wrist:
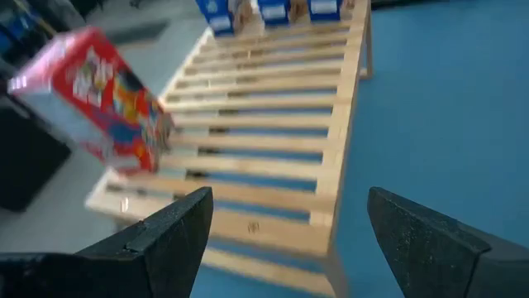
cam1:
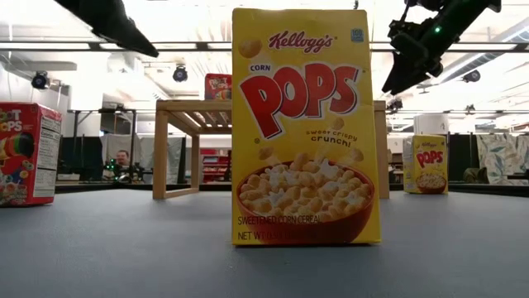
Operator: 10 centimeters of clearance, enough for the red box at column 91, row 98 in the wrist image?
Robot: yes
